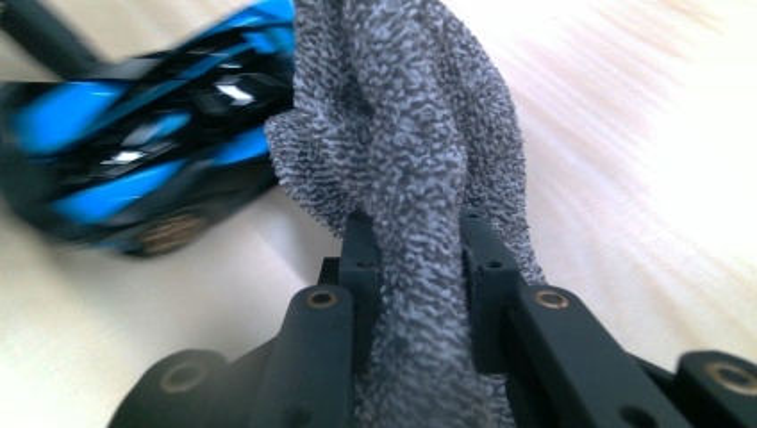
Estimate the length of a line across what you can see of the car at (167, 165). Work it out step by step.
True size ≈ 6.7 cm
Opposite edges: (132, 57), (192, 240)
Size in the image = sqrt((192 - 132)^2 + (240 - 57)^2) = 193 px
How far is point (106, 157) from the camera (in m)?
0.12
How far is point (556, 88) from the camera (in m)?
0.18
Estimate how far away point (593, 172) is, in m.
0.16
